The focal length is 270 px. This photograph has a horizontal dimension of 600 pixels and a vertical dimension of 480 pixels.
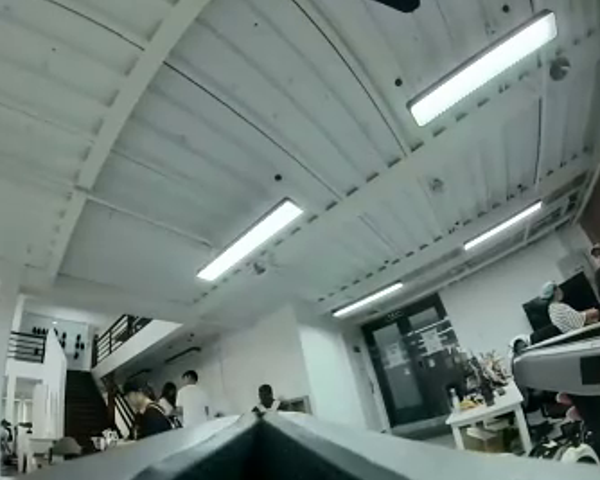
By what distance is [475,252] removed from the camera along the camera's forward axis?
4.75m

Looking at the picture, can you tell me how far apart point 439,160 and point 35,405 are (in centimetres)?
638.8

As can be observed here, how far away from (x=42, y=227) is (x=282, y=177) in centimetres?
220.2

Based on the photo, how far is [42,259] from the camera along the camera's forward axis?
202.0cm

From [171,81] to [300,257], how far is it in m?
2.49

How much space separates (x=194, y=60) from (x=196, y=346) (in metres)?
4.73

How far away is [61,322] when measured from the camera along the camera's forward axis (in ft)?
11.91

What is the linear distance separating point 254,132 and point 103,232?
1.66 m

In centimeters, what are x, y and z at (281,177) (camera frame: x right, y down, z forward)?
(-15.5, -54.6, 235.3)

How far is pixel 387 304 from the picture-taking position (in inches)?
214.86

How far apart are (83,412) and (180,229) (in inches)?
158.60

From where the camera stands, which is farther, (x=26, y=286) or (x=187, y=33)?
(x=26, y=286)

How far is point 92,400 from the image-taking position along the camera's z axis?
3499mm

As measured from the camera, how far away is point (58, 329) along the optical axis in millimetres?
3505

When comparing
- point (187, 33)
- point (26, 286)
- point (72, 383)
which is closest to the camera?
point (187, 33)

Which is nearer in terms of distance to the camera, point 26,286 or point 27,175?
point 27,175

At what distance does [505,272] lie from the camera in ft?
15.46

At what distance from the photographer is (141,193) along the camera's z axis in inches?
78.69

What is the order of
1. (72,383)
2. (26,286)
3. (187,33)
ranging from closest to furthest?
(187,33)
(26,286)
(72,383)

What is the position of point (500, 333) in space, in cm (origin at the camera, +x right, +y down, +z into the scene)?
(367.5, 153.9, 428.1)

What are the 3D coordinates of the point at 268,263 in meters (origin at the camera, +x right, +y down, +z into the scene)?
(-0.365, 0.271, 3.166)

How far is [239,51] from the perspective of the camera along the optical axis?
1464mm
